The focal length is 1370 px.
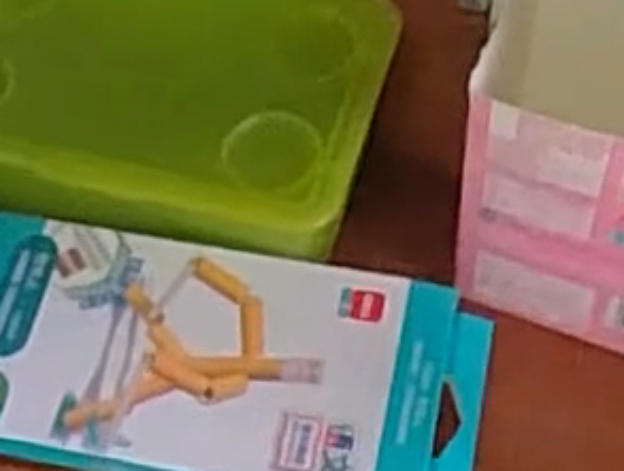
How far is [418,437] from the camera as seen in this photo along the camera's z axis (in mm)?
447

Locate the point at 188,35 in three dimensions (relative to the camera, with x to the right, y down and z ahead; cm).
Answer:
(-4.5, -7.3, 49.5)

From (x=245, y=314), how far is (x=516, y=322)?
10.7 centimetres

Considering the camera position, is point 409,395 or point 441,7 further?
point 441,7

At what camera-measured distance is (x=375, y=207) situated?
1.850 feet

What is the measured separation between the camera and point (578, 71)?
437 millimetres

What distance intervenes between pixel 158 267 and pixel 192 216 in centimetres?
2.9

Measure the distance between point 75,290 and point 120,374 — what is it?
37mm

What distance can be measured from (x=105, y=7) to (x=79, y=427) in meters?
0.158

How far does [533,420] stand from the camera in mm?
495

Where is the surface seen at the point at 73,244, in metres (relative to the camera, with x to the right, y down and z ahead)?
(-0.085, 0.003, 0.487)

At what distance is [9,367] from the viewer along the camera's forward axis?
46.1 centimetres

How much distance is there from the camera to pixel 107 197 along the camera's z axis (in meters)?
0.468

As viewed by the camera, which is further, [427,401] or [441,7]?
[441,7]

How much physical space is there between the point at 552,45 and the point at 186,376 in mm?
161

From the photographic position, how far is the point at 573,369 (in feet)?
1.656

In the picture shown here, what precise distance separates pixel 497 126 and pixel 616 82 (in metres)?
0.046

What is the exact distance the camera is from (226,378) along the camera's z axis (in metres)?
0.457

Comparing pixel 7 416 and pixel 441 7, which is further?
pixel 441 7

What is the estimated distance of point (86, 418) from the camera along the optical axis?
0.448m

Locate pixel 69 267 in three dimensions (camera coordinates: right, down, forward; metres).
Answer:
(-0.085, 0.011, 0.482)
